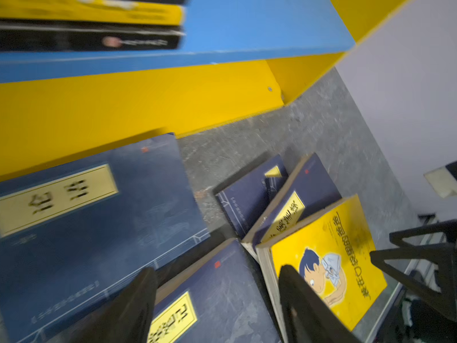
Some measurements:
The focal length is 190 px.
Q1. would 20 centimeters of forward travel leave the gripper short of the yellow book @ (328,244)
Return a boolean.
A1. false

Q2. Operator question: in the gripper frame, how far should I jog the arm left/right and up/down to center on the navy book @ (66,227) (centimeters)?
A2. 13.7 centimeters left, 3.9 centimeters down

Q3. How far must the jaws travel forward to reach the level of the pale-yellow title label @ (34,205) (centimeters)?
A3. 7.7 centimeters

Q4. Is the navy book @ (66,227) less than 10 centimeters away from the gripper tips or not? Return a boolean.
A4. false

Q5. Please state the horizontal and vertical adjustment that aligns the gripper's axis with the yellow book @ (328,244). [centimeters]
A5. 15.1 centimeters right, 11.0 centimeters down

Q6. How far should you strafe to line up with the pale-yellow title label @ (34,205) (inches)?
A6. 6.3 inches left

